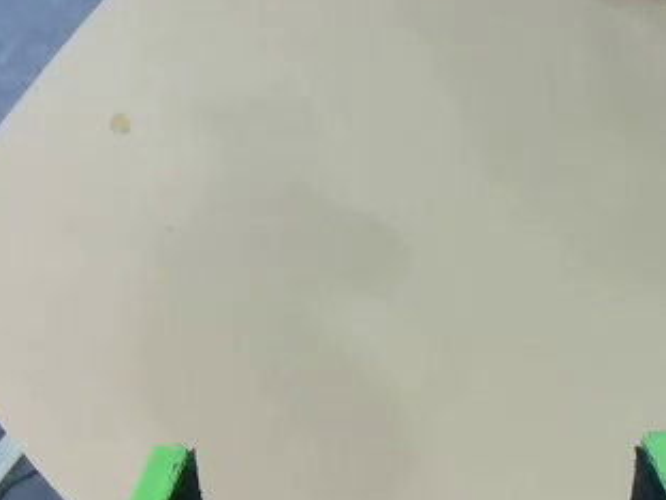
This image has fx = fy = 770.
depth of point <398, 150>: 57 centimetres.
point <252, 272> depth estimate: 58 centimetres.
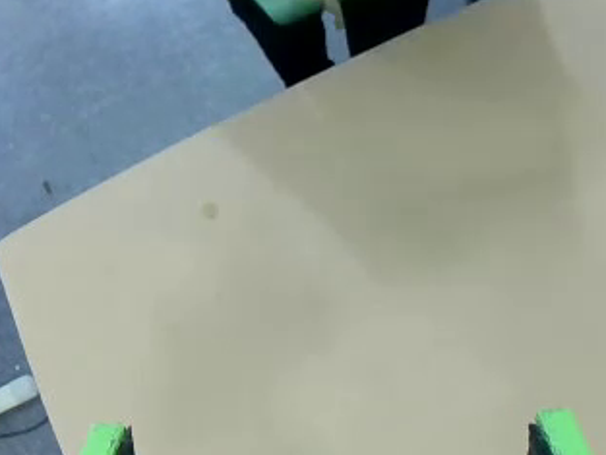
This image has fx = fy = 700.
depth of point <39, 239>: 80 centimetres.
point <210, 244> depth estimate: 77 centimetres.
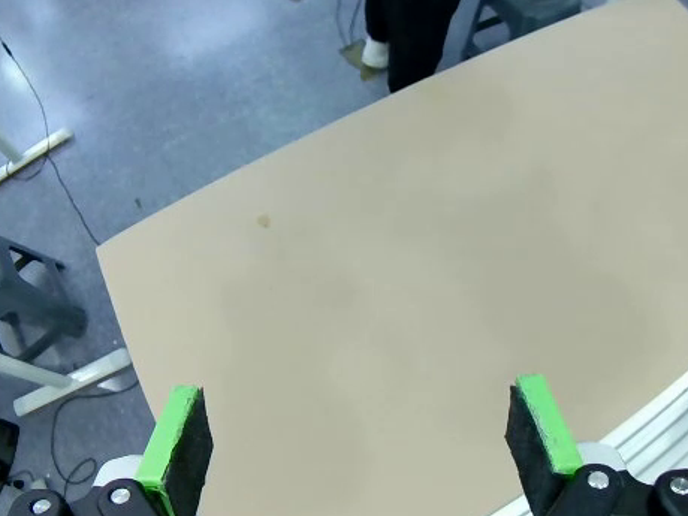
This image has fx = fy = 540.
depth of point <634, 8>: 88 centimetres.
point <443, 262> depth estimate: 73 centimetres.
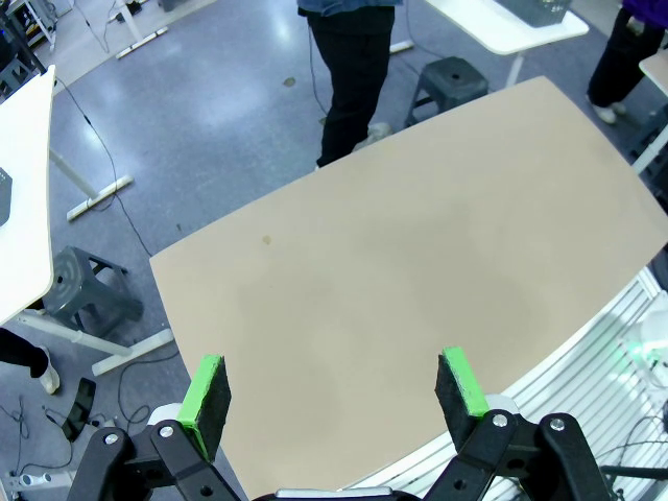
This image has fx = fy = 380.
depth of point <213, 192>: 191 centimetres.
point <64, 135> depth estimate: 226 centimetres.
